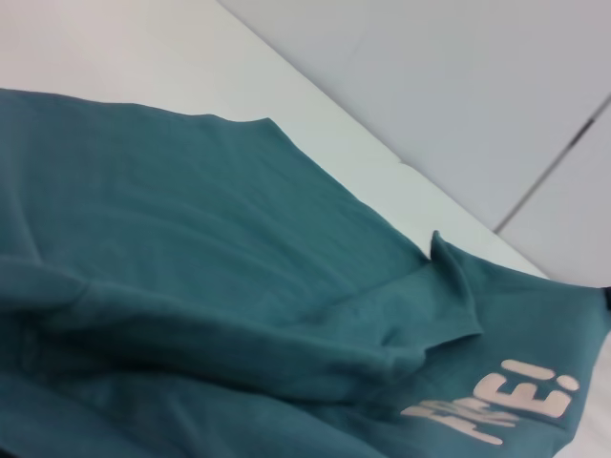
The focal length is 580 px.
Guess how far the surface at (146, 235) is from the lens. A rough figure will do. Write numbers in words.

Thirty-nine centimetres

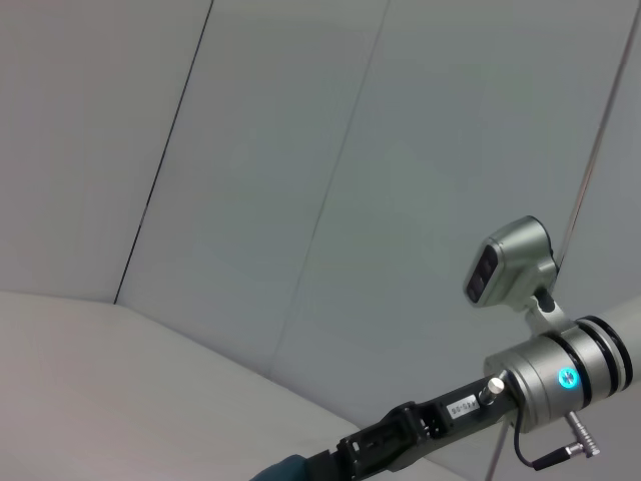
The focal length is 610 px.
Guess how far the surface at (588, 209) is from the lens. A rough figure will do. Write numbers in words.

Eighty-two centimetres

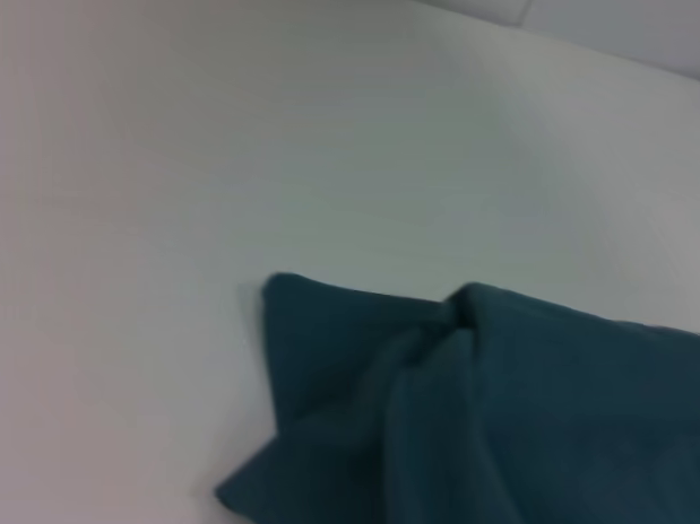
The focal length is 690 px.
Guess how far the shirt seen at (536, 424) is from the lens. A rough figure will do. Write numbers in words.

Twenty-eight centimetres

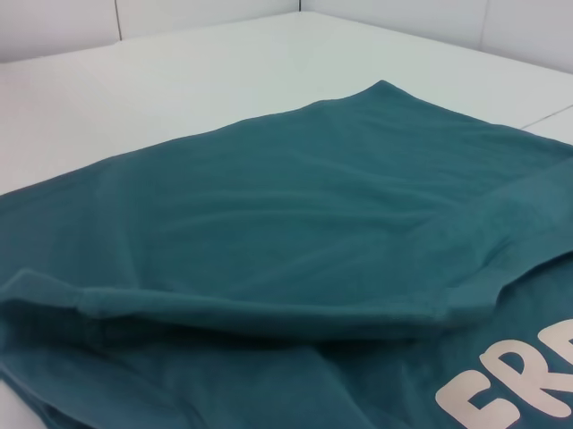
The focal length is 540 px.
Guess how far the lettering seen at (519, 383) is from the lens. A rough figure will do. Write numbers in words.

Twenty-eight centimetres

